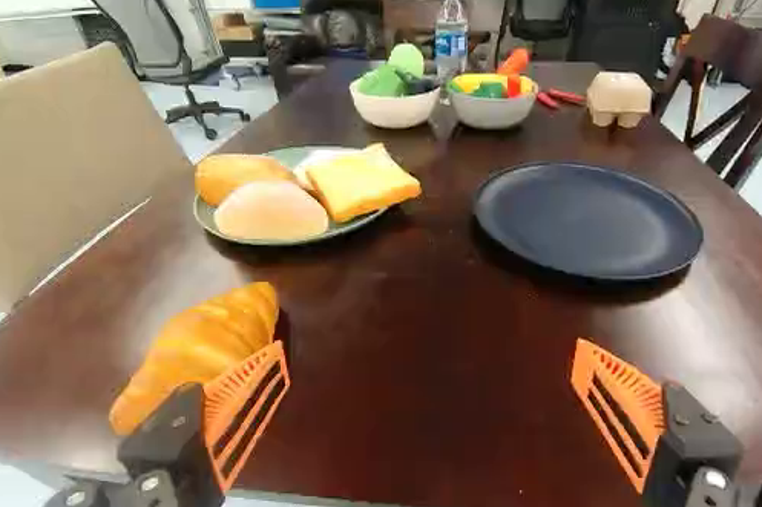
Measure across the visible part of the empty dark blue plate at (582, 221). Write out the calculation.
True size ≈ 25.1 cm
Edge pixels: (480, 187), (693, 259)
Size in pixels = √((693 − 480)² + (259 − 187)²) = 225 px
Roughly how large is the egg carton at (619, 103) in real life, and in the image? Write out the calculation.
True size ≈ 10.2 cm
Edge pixels: (619, 72), (619, 126)
Size in pixels = 126 − 72 = 54 px
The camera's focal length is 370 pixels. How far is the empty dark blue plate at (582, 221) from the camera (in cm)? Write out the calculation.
Depth = focal length × true size ÷ size in pixels = 370 × 25.1 ÷ 225 = 41.3 cm
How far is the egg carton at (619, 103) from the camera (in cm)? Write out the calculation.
Depth = focal length × true size ÷ size in pixels = 370 × 10.2 ÷ 54 = 69.9 cm
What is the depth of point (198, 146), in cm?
256.0
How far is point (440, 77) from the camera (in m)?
0.748
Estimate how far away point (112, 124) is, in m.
0.671
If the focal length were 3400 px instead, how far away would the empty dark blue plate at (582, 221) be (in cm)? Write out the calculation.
Depth = focal length × true size ÷ size in pixels = 3400 × 25.1 ÷ 225 = 379.3 cm
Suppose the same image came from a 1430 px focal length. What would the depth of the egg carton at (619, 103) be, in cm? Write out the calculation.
Depth = focal length × true size ÷ size in pixels = 1430 × 10.2 ÷ 54 = 270.1 cm
